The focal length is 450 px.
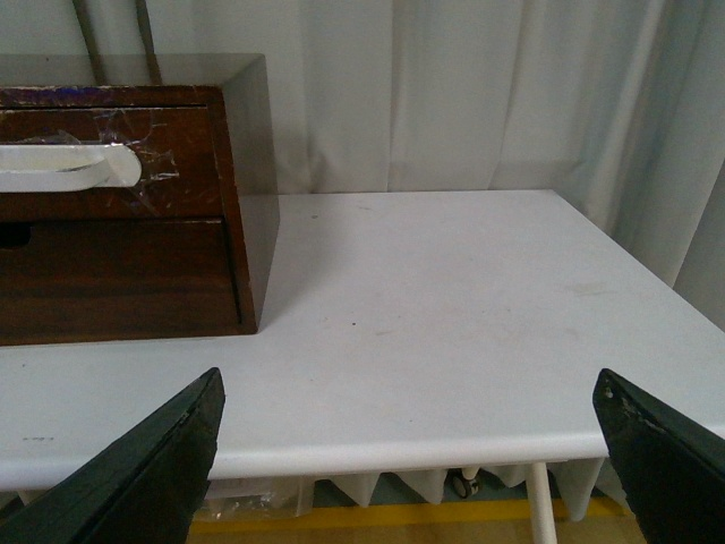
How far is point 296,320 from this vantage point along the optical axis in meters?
0.433

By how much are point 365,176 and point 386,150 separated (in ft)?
0.168

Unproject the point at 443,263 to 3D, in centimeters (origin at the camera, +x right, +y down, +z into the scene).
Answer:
(9.5, -1.7, 53.0)

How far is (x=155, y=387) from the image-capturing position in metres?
0.353

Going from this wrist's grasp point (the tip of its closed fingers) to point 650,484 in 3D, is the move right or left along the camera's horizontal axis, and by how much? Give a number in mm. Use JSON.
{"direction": "right", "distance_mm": 46}

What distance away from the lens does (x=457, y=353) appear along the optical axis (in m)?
0.399

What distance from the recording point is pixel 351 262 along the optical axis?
530mm

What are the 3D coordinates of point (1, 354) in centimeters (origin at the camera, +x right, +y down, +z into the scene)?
(-30.9, 6.6, 38.2)

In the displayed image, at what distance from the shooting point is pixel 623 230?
0.733 metres

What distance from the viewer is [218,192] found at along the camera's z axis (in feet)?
1.095

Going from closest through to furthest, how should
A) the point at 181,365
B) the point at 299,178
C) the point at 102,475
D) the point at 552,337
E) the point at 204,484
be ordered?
1. the point at 102,475
2. the point at 204,484
3. the point at 181,365
4. the point at 552,337
5. the point at 299,178

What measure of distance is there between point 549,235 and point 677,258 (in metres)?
0.215

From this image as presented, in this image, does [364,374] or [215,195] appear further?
[364,374]

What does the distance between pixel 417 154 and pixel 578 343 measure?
37.7 cm

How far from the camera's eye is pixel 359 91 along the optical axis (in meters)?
0.612

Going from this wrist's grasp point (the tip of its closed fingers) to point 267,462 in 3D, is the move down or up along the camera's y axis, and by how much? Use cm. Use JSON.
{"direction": "down", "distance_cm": 10.3}

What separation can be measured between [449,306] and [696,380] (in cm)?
21.6

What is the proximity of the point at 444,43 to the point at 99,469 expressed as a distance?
635 millimetres

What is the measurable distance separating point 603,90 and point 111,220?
2.133ft

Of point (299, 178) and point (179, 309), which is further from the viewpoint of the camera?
point (299, 178)

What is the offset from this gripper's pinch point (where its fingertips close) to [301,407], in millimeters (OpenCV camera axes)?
(-54, 76, 242)

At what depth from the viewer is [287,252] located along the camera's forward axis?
0.549 metres

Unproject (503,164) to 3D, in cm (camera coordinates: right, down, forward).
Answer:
(21.8, -17.4, 69.5)

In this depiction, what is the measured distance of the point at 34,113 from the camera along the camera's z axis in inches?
11.69

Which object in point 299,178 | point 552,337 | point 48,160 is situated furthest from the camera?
point 299,178

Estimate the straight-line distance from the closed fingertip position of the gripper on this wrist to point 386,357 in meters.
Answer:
0.295

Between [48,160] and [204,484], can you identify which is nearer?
[204,484]
